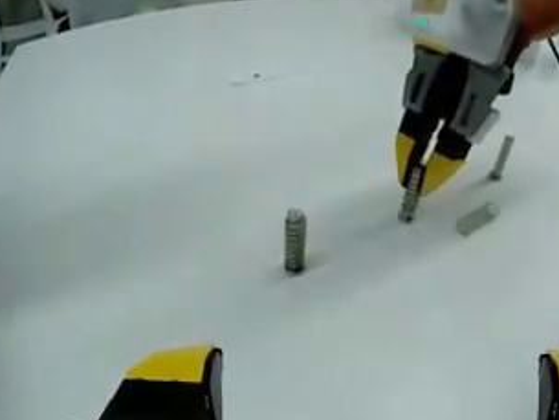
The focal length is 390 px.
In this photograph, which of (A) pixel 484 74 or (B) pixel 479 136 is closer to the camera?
(A) pixel 484 74

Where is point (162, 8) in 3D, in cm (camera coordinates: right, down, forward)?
(-44.6, -66.4, 117.8)

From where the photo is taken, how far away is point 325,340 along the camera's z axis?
0.26 m

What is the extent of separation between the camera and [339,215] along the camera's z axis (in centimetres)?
35.3

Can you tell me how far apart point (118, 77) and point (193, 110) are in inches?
8.27

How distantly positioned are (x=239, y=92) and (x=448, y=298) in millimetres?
409

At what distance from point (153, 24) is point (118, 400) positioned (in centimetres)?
96.4

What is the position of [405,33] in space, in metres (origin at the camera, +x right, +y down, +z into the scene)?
(0.290, -0.429, 0.836)

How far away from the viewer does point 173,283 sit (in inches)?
11.70

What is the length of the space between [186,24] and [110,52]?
219 millimetres

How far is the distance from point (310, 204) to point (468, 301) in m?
0.17

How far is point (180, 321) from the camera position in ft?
0.89

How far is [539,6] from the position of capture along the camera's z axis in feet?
0.68

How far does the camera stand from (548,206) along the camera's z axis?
0.35 m

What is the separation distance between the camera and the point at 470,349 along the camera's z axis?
0.24m

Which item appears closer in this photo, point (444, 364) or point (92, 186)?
point (444, 364)

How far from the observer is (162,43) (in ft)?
2.44

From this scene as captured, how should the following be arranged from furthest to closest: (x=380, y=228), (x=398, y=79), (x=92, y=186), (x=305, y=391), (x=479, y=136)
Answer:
(x=398, y=79), (x=92, y=186), (x=380, y=228), (x=479, y=136), (x=305, y=391)

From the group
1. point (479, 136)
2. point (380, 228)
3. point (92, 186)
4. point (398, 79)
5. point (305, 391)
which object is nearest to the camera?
point (305, 391)

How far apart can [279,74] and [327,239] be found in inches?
14.47

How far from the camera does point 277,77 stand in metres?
0.59

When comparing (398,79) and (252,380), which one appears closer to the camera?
(252,380)

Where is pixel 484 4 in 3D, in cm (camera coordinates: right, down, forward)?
(11.5, -12.2, 18.2)
